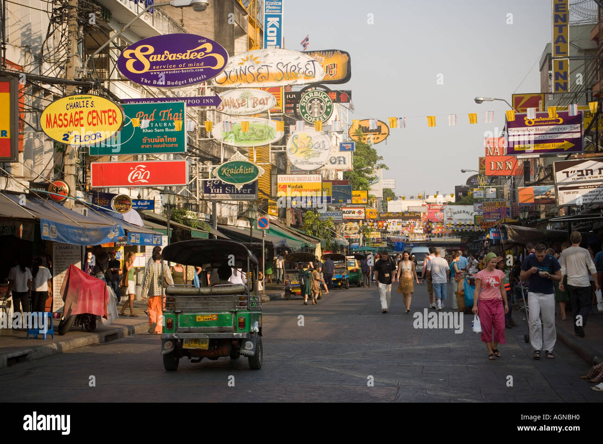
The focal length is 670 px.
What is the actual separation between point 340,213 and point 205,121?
1828cm

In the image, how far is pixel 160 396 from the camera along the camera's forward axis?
786 cm

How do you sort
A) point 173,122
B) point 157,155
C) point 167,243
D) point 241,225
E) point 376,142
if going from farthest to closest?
point 376,142 → point 241,225 → point 157,155 → point 167,243 → point 173,122

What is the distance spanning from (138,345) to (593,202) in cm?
1315

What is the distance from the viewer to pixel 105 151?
18562 millimetres

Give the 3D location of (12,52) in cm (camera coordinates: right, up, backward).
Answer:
(-778, 457, -1795)

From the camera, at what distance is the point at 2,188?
55.2 feet

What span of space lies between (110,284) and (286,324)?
259 inches

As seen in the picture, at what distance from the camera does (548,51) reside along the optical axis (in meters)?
48.8

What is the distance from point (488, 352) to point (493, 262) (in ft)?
5.69

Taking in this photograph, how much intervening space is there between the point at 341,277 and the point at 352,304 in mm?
13616

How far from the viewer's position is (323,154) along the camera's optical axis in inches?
1221

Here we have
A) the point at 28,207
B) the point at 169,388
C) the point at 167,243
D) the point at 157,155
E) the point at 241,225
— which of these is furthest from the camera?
the point at 241,225

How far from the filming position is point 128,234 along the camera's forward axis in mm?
19109

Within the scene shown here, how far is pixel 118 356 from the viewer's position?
1208 centimetres

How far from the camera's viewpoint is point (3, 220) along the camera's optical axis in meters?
14.3

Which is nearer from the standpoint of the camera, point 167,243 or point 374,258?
point 167,243

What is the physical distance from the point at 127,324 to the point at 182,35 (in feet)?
25.6

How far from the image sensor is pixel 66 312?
47.2ft

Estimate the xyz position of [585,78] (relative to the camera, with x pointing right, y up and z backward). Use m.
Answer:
(10.87, 5.49, -25.48)

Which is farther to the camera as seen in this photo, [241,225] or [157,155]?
[241,225]

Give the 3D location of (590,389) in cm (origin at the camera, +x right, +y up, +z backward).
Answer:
(358, -207, -824)

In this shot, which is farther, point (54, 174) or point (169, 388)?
point (54, 174)
